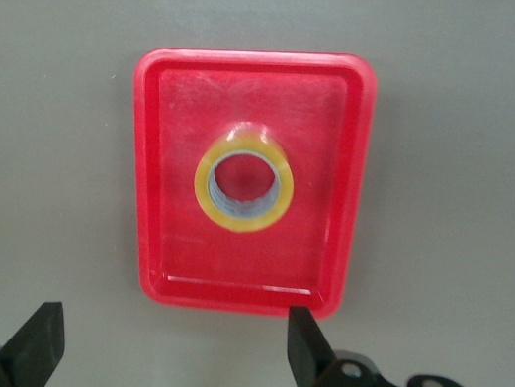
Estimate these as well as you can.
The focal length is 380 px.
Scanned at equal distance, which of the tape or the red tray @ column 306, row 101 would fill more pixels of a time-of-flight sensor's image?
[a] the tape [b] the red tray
[b] the red tray
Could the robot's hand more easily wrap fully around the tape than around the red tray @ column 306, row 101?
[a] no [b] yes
[b] yes
